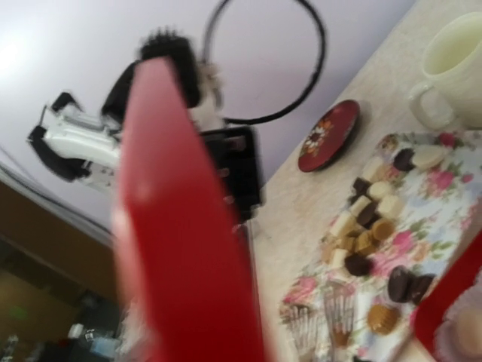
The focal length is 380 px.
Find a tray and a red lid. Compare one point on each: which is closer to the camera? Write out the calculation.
Tray: pixel (459, 278), depth ≈ 25.6 cm
Red lid: pixel (335, 131), depth ≈ 69.1 cm
Comparison: 25.6 < 69.1
Closer: tray
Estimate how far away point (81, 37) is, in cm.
73.8
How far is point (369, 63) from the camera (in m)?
0.744
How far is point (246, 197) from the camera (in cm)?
29.1
